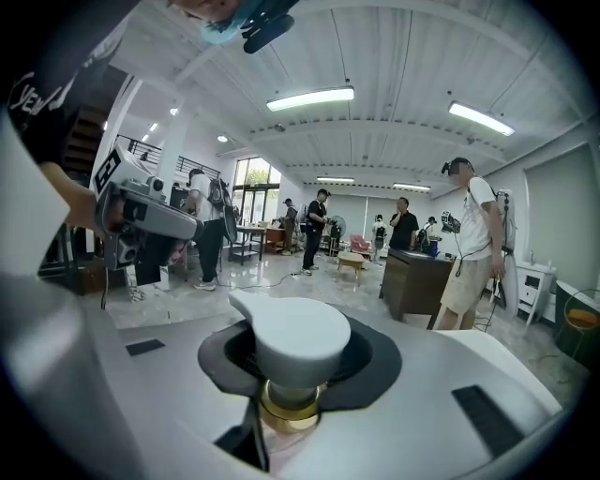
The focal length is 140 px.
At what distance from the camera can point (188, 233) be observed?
0.453 ft

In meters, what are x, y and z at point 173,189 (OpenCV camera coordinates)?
(-1.952, -0.695, 1.661)

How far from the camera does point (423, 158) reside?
257.3 cm

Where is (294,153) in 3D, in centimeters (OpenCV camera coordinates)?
(-19.2, -231.7, 365.0)

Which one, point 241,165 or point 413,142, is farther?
point 241,165

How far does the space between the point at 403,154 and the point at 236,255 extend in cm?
454.8

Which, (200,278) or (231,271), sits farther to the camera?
(231,271)

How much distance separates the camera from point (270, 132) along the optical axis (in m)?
2.578

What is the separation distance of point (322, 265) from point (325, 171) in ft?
9.727

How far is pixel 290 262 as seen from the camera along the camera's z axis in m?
3.457

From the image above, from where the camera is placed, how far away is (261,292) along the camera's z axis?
1756 mm

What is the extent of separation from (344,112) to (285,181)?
393.9 centimetres

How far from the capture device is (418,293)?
42.97 inches

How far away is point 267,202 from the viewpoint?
5.640 meters

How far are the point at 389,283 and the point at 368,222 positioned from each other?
420.2 cm

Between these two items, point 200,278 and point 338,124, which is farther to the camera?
point 338,124

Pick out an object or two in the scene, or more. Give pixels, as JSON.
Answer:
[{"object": "white-capped pump bottle", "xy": [291, 339]}]
